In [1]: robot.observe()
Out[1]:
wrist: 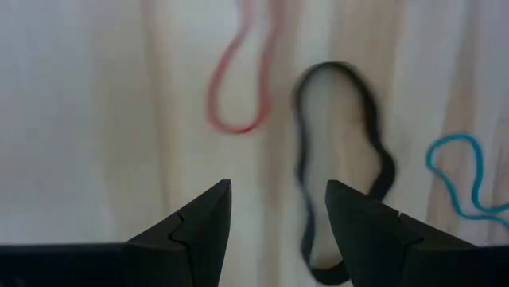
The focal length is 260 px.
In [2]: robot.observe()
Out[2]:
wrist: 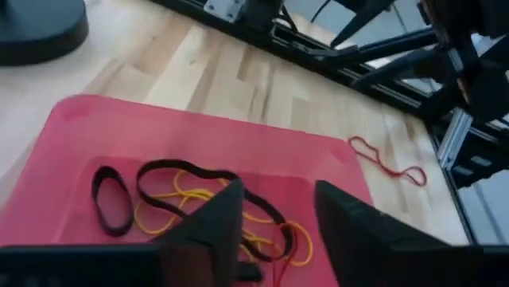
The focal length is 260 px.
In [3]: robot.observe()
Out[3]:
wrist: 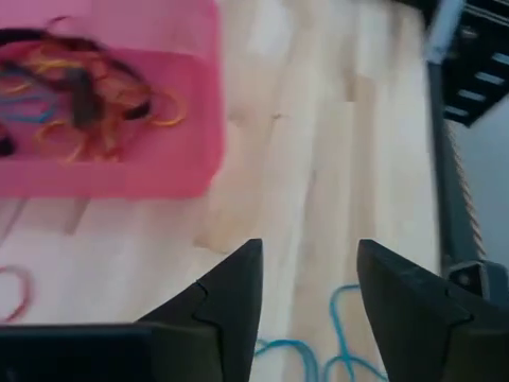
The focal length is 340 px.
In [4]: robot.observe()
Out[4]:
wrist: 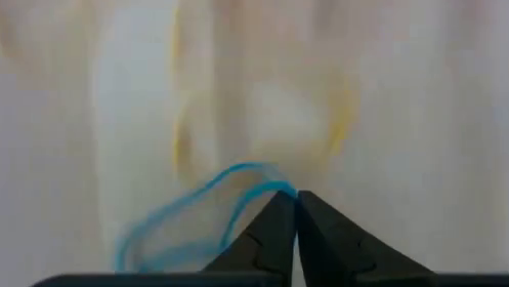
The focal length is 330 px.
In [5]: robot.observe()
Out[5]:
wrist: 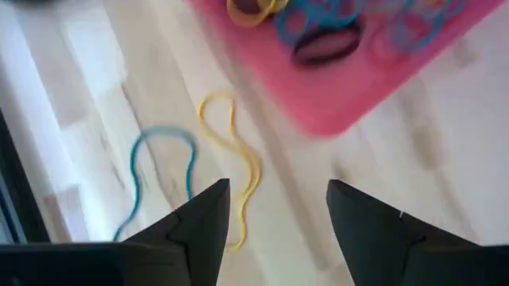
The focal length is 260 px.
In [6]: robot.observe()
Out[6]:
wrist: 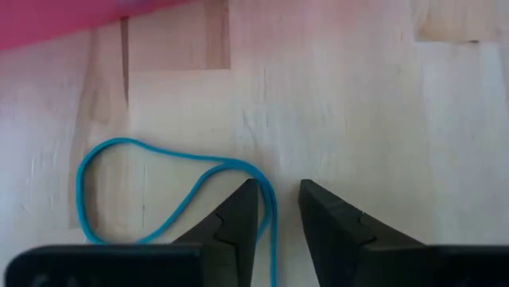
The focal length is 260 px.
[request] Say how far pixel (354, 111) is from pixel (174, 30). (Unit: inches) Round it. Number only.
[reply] 3
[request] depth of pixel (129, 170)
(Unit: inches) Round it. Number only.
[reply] 4
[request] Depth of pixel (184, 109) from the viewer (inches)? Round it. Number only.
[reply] 4
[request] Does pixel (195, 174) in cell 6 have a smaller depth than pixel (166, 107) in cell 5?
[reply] yes
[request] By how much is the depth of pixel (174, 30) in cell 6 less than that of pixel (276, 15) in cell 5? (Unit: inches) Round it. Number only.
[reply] 4
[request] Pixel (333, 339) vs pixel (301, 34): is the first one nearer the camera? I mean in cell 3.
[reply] yes
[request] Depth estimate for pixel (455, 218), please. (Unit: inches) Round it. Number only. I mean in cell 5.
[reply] 8
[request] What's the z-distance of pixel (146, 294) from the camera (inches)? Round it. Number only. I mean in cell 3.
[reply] 10
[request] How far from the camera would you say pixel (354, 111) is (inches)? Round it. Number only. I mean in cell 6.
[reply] 4
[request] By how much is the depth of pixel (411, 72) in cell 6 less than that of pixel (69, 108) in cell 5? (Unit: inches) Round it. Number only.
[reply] 5
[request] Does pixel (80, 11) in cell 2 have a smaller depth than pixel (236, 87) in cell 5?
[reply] no
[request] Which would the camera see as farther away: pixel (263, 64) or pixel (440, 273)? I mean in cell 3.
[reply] pixel (263, 64)
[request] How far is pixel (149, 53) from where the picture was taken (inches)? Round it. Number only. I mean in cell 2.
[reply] 13
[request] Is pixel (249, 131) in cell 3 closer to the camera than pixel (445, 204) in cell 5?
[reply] no
